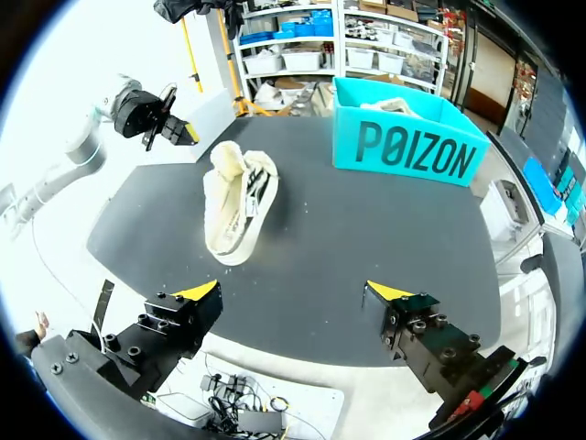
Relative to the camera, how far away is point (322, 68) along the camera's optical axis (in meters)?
1.71

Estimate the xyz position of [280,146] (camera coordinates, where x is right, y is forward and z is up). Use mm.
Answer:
(-37, 515, 200)

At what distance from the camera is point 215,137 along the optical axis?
1.931ft

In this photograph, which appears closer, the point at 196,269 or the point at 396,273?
the point at 396,273

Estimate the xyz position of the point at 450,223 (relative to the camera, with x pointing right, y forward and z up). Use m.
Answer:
(0.335, 0.316, -0.011)

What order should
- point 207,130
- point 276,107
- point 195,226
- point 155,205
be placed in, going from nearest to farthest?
point 195,226 < point 155,205 < point 207,130 < point 276,107

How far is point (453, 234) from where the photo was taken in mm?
300

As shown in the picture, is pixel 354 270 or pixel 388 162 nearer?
pixel 354 270

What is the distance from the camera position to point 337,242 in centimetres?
32.3

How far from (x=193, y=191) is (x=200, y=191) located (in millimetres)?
25

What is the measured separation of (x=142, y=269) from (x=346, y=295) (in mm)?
415

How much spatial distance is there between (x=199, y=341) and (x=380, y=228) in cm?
33.2

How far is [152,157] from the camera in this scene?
53.5 centimetres

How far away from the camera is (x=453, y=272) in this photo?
10.09 inches

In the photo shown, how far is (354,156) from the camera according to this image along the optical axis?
39.9cm

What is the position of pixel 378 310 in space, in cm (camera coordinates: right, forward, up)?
(4.5, 8.8, -4.9)

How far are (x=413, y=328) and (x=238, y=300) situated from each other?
0.27 metres

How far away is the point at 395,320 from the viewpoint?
7.0 cm

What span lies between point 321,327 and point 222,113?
2.280 feet

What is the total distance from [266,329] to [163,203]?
16.17 inches

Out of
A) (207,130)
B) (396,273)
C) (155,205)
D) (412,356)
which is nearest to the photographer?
(412,356)

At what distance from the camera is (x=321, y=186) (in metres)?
0.41

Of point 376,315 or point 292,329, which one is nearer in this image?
point 376,315
